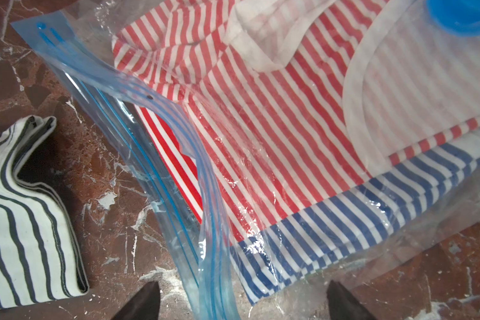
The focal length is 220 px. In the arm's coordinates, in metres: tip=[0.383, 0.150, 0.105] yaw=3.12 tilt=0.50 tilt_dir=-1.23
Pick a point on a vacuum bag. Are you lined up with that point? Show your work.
Vacuum bag: pixel (273, 162)
Going straight down, the gripper lands at: (260, 238)
Offset right in the image ≈ 0.010 m
Offset up in the image ≈ 0.055 m
Image right, in the arm's axes = (cos(yaw), sin(yaw)) = (cos(3.12), sin(3.12)) = (-1.000, 0.022)
Image up, in the arm's axes = (-sin(yaw), cos(yaw)) = (-0.022, -1.000)
Move = offset right · image right + offset up · image up = 0.010 · (-1.000, 0.022) + 0.055 · (-0.022, -1.000) = (-0.011, -0.055) m
New position = tip + move = (0.383, 0.150) + (-0.011, -0.055) = (0.372, 0.095) m
Length of the move = √((-0.011)² + (-0.055)²) = 0.056 m
Lined up (within 0.02 m)? 0.056 ≥ 0.02, so no
